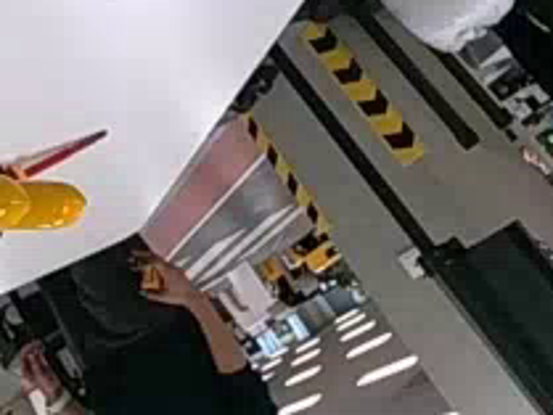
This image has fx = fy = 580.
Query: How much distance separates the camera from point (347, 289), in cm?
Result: 1108.7 centimeters
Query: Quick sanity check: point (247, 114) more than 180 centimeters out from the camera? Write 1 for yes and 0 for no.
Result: 1
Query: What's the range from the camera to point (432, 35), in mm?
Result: 2417 millimeters
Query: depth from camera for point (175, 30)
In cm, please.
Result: 50.0 centimeters
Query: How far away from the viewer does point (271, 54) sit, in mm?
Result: 1946 millimeters
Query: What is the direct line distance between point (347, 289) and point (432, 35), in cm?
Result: 897.5 centimeters
